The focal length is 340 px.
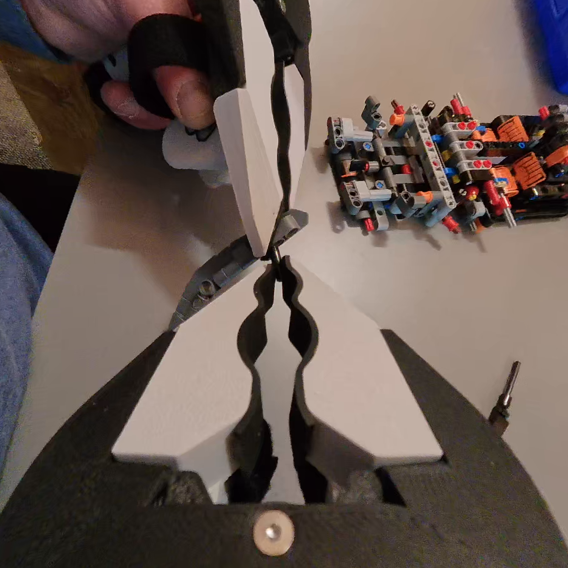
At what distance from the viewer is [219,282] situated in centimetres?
16.1

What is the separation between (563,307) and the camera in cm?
25.9

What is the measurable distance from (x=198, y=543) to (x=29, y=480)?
0.034m

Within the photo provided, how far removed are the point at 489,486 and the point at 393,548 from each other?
2.3 cm

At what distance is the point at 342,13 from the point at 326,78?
0.088 m

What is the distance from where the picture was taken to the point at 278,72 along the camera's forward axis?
16.7 cm

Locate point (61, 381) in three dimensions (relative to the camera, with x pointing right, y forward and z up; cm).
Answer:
(-11.1, 16.5, -4.8)

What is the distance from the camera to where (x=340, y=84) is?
28.8cm

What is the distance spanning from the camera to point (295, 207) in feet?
0.772

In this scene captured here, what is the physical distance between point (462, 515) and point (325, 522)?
0.023m

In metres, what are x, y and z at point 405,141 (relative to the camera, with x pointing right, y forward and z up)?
(0.091, 0.266, 0.108)

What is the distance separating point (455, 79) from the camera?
1.070 feet

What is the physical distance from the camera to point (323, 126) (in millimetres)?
267

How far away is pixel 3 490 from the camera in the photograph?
5.70 inches

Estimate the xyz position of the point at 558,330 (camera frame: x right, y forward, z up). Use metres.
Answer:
(0.198, 0.250, -0.034)

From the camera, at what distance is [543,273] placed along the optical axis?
26.7 cm

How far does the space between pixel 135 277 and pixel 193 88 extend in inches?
4.04
